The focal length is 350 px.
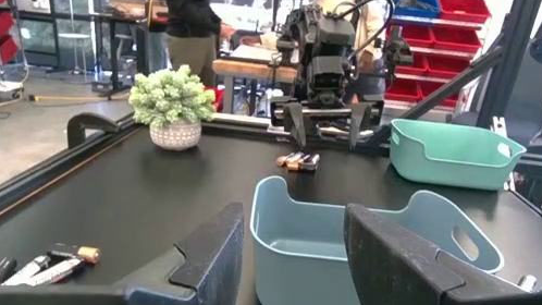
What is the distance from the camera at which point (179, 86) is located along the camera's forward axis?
68.3cm

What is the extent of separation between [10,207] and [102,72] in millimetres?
3995

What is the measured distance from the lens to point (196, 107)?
0.714 m

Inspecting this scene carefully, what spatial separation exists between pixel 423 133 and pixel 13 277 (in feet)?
2.584

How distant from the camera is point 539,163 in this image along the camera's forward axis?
0.893 meters

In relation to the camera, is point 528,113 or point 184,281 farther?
point 528,113

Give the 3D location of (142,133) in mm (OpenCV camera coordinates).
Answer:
(-283, -41, 765)

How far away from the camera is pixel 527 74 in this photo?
41.08 inches

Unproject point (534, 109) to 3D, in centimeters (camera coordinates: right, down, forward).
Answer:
(79.4, -12.9, 107.2)

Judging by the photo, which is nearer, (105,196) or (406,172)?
(105,196)

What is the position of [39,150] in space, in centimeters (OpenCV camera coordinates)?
(-161.0, -1.1, 239.6)

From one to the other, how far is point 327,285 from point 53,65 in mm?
4659

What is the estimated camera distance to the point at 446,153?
0.806 m

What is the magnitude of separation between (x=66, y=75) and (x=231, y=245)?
195.17 inches

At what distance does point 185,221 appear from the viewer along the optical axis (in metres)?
0.474

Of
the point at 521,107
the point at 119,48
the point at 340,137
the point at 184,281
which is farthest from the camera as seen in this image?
the point at 119,48

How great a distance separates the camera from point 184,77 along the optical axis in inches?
27.30

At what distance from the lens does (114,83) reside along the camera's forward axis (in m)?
3.792

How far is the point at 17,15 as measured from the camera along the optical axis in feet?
11.681

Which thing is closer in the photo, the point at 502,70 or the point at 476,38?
the point at 502,70

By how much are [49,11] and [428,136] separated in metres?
4.092

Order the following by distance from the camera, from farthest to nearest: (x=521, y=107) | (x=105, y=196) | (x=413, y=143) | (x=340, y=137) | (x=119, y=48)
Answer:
(x=119, y=48) > (x=521, y=107) > (x=340, y=137) > (x=413, y=143) > (x=105, y=196)

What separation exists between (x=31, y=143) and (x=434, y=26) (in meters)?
2.932
